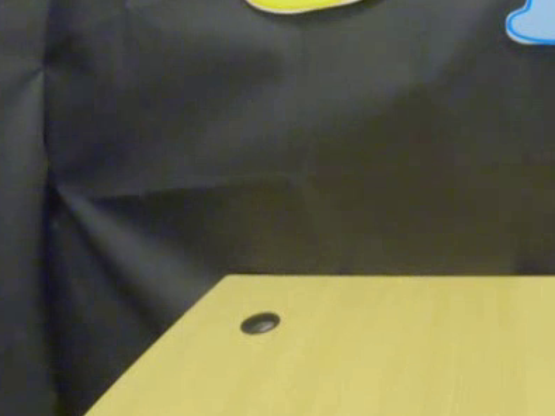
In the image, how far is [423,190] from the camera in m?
0.621

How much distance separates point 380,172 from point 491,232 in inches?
7.55

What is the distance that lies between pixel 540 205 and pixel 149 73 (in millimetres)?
721

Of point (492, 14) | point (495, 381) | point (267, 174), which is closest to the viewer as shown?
point (495, 381)

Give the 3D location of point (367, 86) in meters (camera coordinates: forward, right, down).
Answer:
(0.620, 0.115, -0.198)

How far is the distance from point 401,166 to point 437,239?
0.445ft

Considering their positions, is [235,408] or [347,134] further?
[347,134]

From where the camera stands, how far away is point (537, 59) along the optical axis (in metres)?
0.501

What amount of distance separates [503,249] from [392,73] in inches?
13.16

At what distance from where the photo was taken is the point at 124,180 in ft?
2.913

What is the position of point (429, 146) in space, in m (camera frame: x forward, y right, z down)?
(0.601, 0.206, -0.100)

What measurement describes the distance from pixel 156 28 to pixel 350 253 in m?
0.594

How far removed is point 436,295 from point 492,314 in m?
0.094

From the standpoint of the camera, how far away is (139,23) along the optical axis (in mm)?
788

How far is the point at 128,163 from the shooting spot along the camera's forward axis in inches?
34.26

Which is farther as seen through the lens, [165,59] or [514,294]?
[165,59]

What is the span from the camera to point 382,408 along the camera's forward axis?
376 mm

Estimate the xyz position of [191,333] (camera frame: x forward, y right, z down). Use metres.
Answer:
(0.610, -0.130, 0.188)

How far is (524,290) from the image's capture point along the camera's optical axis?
0.532 metres

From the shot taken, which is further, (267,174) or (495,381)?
(267,174)

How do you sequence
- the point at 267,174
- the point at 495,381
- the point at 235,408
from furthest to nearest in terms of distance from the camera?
the point at 267,174 > the point at 235,408 > the point at 495,381

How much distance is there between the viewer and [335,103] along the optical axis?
0.649 meters

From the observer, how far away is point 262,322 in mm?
599
